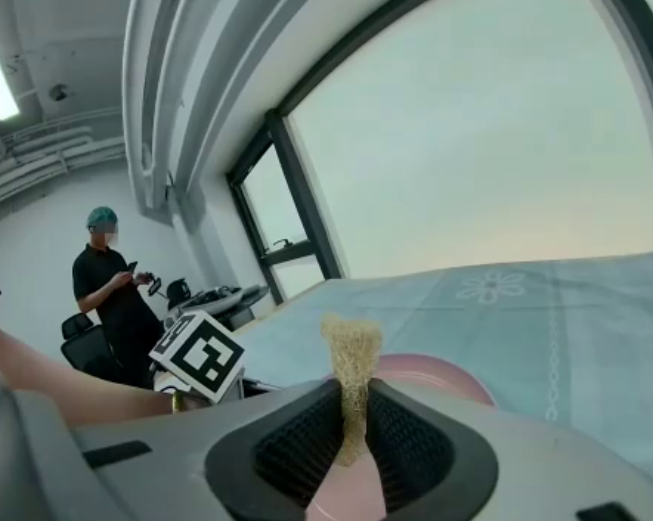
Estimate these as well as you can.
Check which of the plate near x=433, y=375 and the spot at pixel x=520, y=176 is farther from the camera. Answer in a sentence. Answer: Between the plate near x=433, y=375 and the spot at pixel x=520, y=176, the object deeper in the scene is the spot at pixel x=520, y=176.
depth of the spot at pixel x=544, y=270 relative to the spot at pixel x=321, y=393, how much more
Answer in a sentence. Answer: From the viewpoint, the spot at pixel x=544, y=270 is farther than the spot at pixel x=321, y=393 by approximately 264 mm.
Give me the depth of the sponge near x=350, y=365. Answer in a sentence. Answer: The distance from the camera to the sponge near x=350, y=365 is 103 mm.
